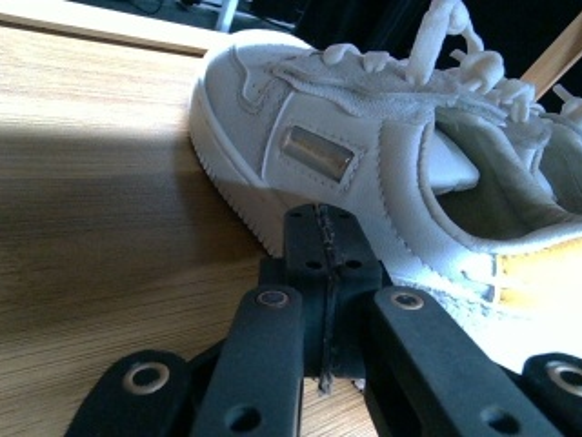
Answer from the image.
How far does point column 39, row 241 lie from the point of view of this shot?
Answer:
The depth of point column 39, row 241 is 10.4 cm.
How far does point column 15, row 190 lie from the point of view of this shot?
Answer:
The depth of point column 15, row 190 is 11.0 cm.
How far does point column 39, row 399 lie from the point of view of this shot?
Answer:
The depth of point column 39, row 399 is 8.2 cm.
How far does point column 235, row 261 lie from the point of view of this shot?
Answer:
The depth of point column 235, row 261 is 12.9 cm.
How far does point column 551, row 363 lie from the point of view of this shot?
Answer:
The depth of point column 551, row 363 is 5.9 cm.
